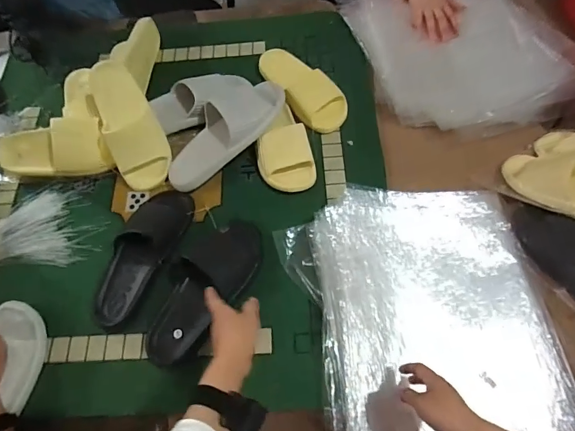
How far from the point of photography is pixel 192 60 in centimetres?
90.7

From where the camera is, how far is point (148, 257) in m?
0.690

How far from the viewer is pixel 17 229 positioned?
75.1 cm

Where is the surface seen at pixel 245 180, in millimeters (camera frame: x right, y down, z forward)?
(-80, -67, 776)

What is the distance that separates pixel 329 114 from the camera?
805 millimetres

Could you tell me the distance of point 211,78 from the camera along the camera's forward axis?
79.7cm

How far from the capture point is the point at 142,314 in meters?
0.672

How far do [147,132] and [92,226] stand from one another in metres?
0.203

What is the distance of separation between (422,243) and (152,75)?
2.139 feet

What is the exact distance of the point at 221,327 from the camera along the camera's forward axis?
49.7 centimetres

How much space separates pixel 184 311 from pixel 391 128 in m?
0.517

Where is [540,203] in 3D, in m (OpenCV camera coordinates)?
(0.408, -0.019, 0.656)

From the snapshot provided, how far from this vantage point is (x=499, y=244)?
0.675 meters

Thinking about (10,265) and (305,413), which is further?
(10,265)

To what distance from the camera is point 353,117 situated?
816 millimetres

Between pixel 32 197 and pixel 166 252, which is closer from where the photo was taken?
pixel 166 252

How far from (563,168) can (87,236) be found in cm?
83.9

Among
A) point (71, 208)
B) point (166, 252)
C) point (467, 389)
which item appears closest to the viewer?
point (467, 389)

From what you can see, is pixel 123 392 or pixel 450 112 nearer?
pixel 123 392

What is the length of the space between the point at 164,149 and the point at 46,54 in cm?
45.6

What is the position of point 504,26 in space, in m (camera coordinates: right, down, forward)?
(0.442, -0.387, 0.832)

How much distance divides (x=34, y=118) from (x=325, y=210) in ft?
2.184

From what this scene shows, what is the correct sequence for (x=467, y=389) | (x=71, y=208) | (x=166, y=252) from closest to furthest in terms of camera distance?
(x=467, y=389), (x=166, y=252), (x=71, y=208)
